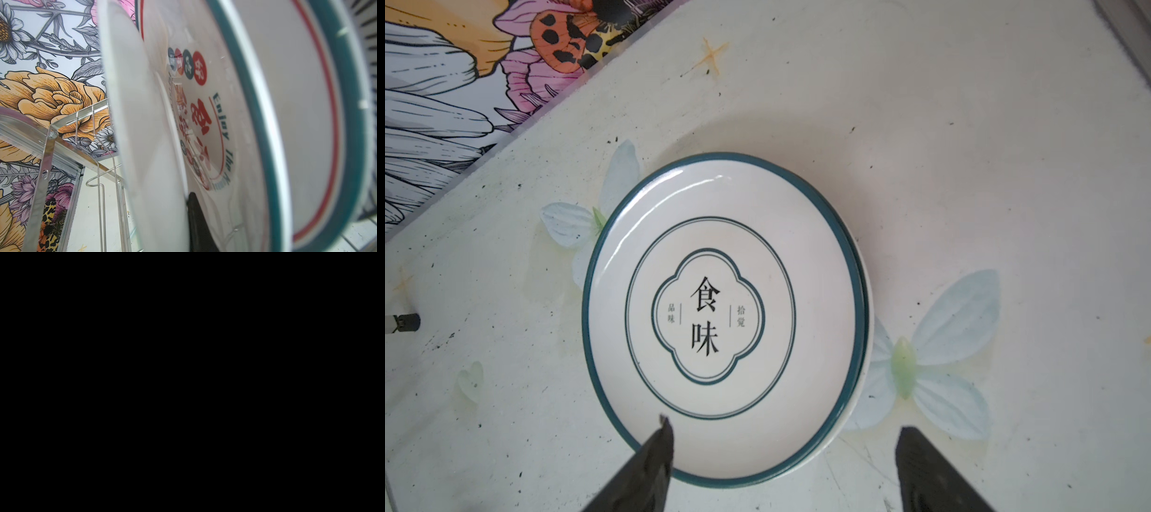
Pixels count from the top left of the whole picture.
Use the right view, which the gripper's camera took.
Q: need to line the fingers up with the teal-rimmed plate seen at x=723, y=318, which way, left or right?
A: left
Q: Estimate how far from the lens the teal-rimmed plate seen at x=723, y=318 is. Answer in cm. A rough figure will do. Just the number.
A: 19
